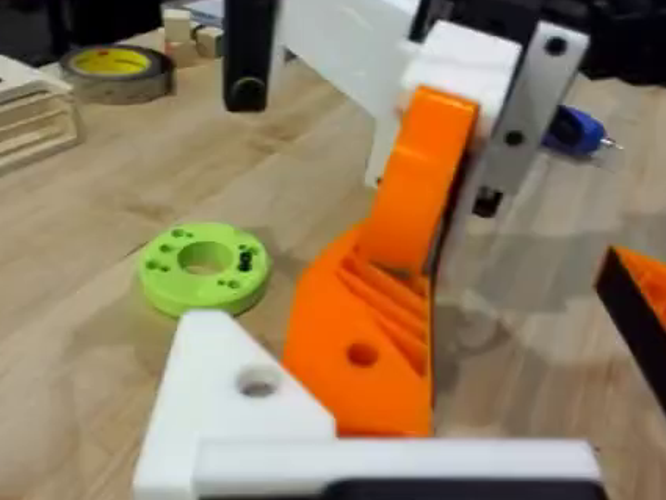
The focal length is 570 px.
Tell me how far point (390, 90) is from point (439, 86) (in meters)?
0.088

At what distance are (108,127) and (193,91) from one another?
122 millimetres

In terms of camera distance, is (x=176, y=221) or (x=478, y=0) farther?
(x=176, y=221)

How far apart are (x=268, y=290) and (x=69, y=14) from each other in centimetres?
276.8

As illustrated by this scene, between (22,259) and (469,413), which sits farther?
(22,259)

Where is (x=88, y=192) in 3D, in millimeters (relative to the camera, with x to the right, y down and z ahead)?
(-203, -48, 475)

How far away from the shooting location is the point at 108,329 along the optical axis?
363 mm

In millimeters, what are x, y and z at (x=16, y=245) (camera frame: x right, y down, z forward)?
(-229, -4, 415)

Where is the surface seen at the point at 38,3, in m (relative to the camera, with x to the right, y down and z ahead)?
(-1.713, -1.431, 3.308)

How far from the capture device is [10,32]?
9.581ft

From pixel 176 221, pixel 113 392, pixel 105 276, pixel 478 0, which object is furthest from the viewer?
pixel 176 221

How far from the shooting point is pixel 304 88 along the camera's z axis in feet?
2.273

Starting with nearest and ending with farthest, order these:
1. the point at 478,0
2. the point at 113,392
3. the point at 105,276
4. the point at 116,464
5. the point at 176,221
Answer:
the point at 478,0
the point at 116,464
the point at 113,392
the point at 105,276
the point at 176,221

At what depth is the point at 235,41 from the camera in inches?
12.54

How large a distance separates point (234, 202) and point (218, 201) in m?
0.013

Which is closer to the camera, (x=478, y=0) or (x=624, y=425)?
(x=478, y=0)

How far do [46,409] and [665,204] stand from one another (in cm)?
56.9

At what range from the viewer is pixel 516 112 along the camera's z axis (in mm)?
220

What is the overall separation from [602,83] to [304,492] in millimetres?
867

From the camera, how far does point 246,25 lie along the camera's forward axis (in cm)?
31.1

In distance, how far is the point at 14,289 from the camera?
38.1 centimetres

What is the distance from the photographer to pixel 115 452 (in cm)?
29.9

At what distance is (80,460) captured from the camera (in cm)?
29.4
